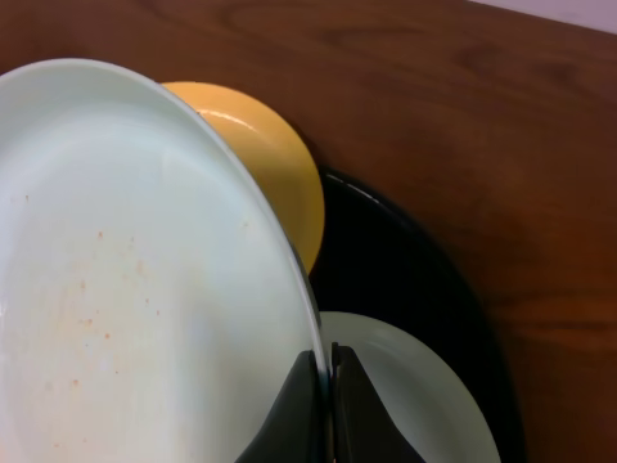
Need depth of the black tray located at (423,257) from the camera. Measure in millimeters. Number only. 289
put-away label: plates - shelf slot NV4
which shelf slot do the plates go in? slot NV4
If I'm looking through this camera, how far away is the pale yellow plate located at (274,167)? Measure in millimeters. Number only. 274
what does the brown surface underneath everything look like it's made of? it looks like it's made of wood.
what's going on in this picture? a gripper is at the rim of a pale speckled plate, with a yellow plate and another pale plate behind it on a round black surface over brown wood.
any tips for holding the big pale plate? grip the rim firmly but gently
I need to know: is the point at (170,18) nearer the camera than the point at (45,136) is? Yes or no? No
